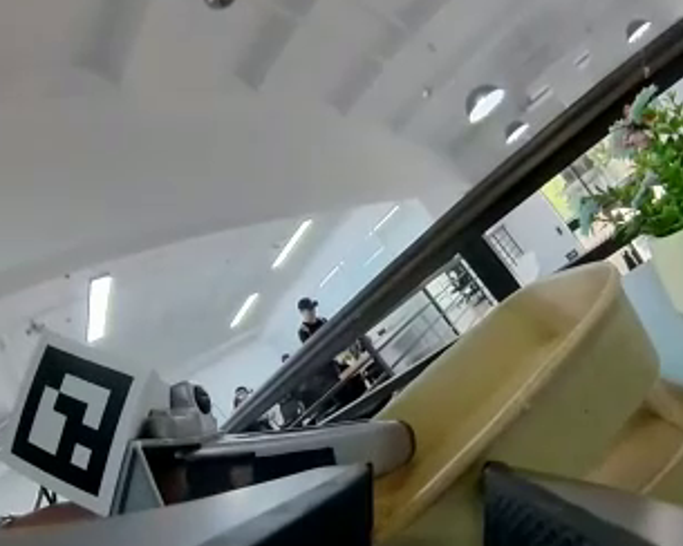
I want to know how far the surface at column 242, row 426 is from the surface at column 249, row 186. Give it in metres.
roughly 1.99 m
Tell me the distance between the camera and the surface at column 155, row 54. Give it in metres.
roughly 2.52 m
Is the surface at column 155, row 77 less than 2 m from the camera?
no
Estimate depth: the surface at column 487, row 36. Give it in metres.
roughly 4.28 m
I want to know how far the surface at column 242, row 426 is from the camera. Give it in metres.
roughly 1.39 m
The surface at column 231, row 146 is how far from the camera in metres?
roughly 2.90 m
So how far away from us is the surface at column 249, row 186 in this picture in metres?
roughly 2.82 m
